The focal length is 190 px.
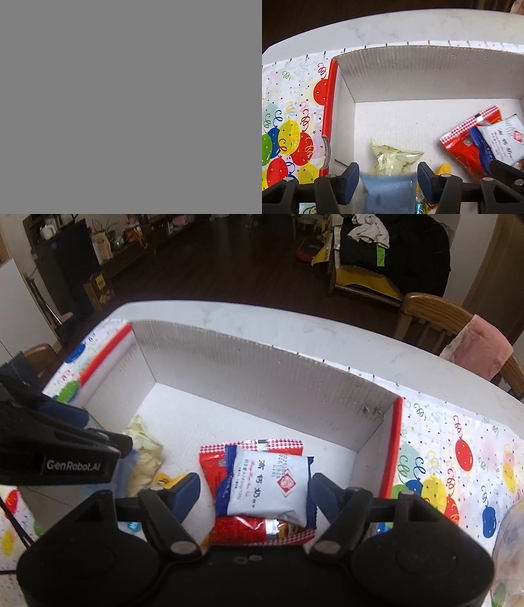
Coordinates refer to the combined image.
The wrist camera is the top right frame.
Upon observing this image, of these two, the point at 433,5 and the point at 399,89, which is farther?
the point at 433,5

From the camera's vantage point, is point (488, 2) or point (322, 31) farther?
point (488, 2)

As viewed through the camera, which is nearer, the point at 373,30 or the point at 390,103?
the point at 390,103

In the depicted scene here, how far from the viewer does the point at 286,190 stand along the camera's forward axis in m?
0.076

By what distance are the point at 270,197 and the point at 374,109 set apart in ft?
0.707

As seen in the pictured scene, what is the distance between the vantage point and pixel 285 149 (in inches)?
10.32

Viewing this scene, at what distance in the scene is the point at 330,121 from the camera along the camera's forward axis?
0.558 ft

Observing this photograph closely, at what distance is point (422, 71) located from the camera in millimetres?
225

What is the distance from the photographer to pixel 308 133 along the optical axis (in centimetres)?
27.1

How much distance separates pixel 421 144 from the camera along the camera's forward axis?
0.257m

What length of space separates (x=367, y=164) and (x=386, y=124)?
0.204ft

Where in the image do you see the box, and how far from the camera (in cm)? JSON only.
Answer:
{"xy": [441, 72], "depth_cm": 22.6}

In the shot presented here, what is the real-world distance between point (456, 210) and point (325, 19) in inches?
67.26

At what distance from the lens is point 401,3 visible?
146.6 centimetres

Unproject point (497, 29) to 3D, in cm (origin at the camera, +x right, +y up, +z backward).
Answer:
(22.6, 16.9, -34.7)

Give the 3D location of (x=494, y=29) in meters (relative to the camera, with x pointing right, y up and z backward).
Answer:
(0.218, 0.169, -0.348)

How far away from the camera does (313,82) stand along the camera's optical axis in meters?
0.308

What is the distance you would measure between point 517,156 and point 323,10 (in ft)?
5.920
